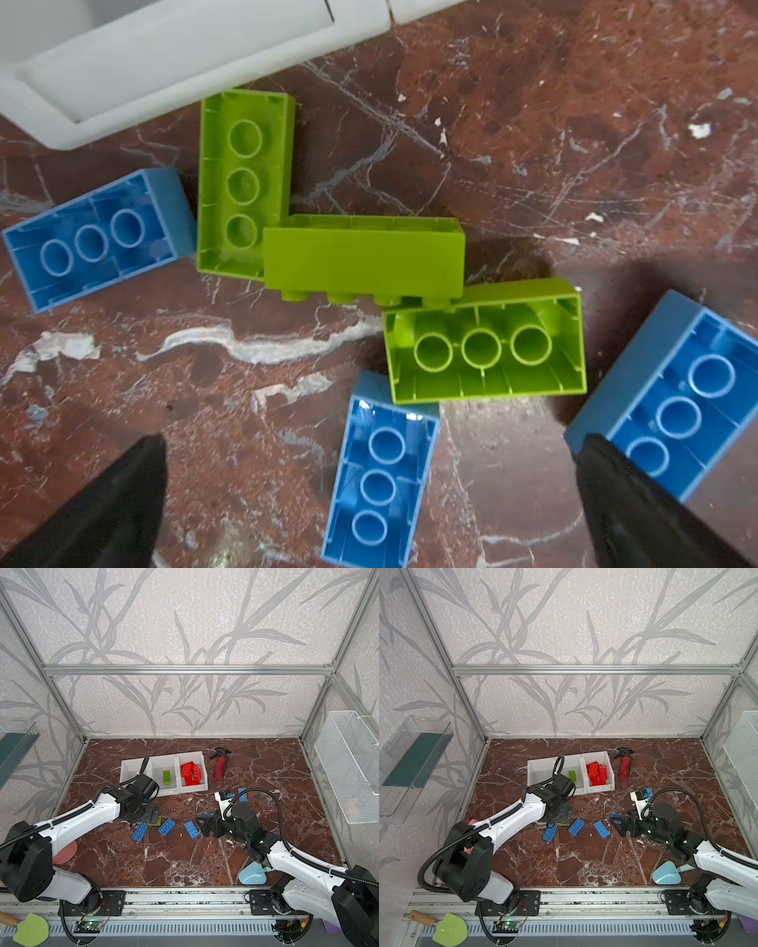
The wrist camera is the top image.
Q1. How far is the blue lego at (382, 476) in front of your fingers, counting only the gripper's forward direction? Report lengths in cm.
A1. 3.7 cm

